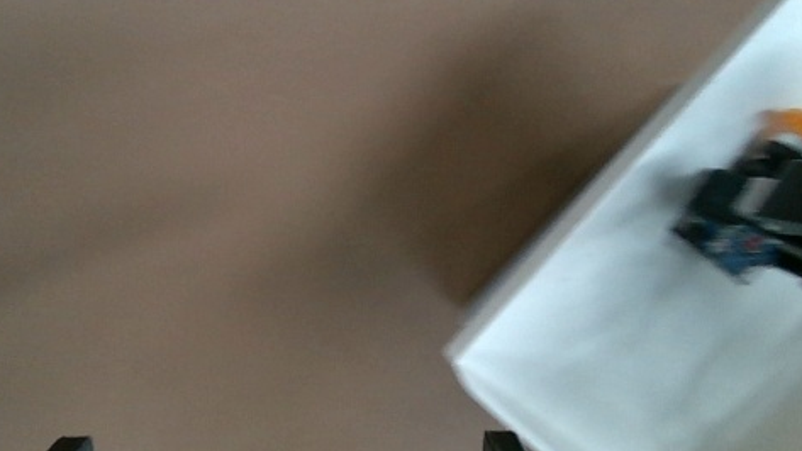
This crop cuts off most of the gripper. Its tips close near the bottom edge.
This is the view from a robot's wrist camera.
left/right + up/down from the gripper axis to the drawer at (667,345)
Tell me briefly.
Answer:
It's 0.230 meters right and 0.057 meters down.
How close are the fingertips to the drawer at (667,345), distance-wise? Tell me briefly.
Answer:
0.356 meters from the fingertips.
